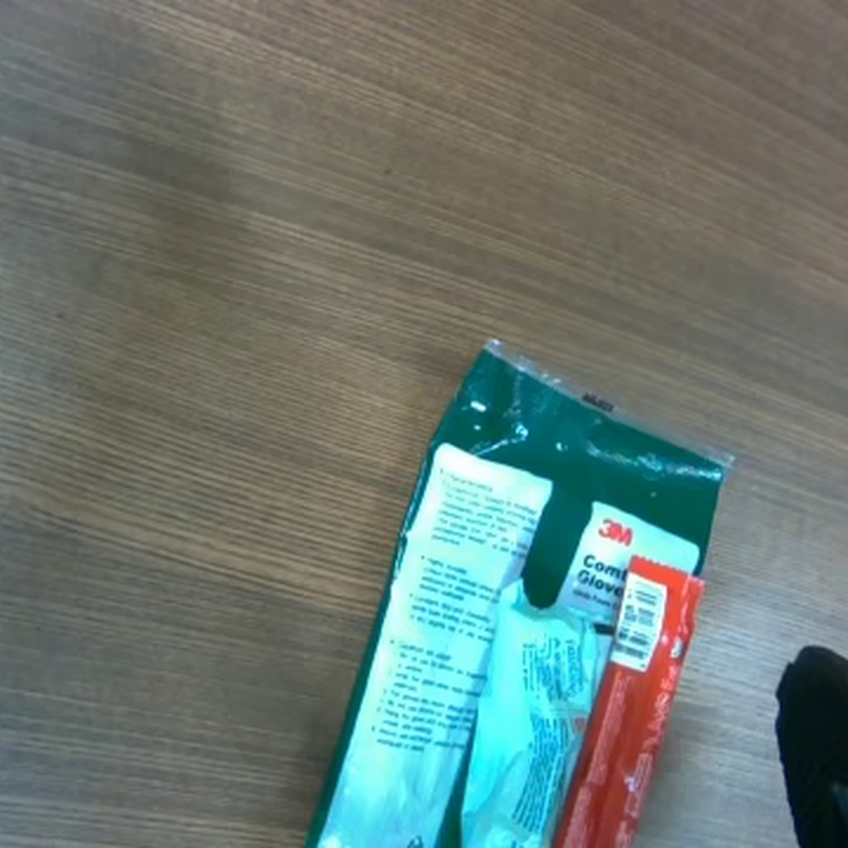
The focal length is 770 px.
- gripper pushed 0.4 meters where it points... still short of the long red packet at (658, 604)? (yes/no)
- No
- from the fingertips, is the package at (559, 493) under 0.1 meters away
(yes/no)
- No
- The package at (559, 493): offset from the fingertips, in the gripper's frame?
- Right by 0.073 meters / down by 0.091 meters / forward by 0.200 meters
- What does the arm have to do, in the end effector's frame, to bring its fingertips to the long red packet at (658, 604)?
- Right by 0.116 meters / down by 0.137 meters / forward by 0.185 meters
